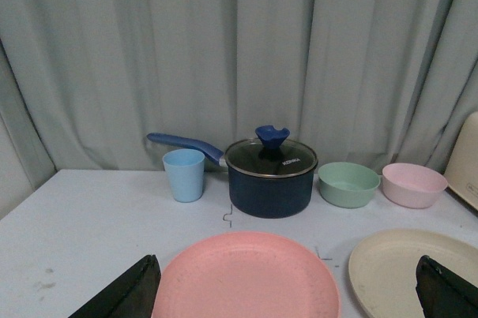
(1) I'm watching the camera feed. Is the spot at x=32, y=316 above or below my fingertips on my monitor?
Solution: Below
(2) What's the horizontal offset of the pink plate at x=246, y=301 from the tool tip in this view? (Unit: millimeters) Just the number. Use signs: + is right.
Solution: -16
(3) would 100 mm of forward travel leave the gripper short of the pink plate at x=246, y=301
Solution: Yes
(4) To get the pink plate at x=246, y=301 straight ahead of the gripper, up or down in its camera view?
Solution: down
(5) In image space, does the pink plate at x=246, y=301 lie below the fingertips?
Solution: Yes
